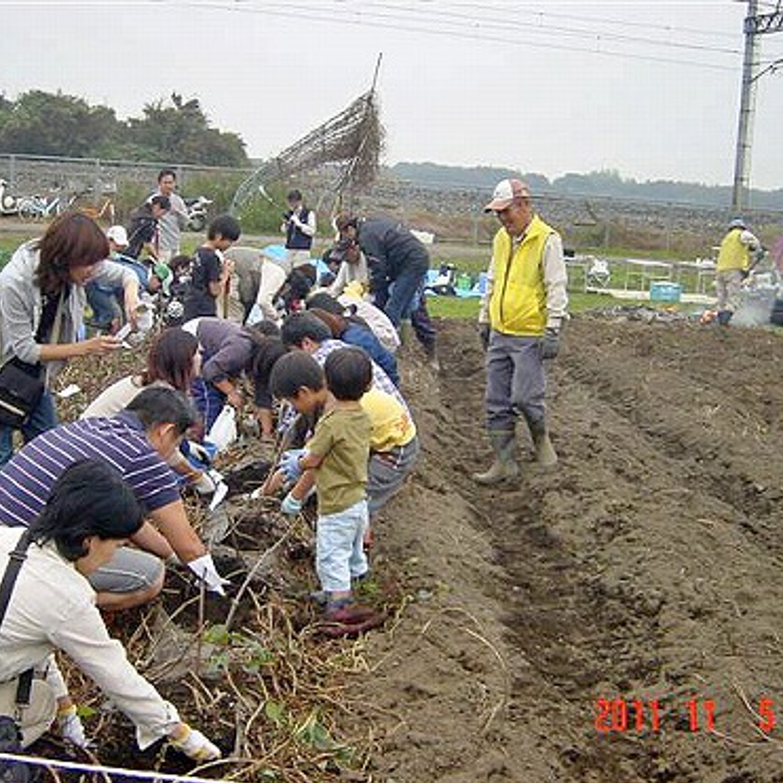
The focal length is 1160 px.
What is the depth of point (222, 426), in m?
6.699
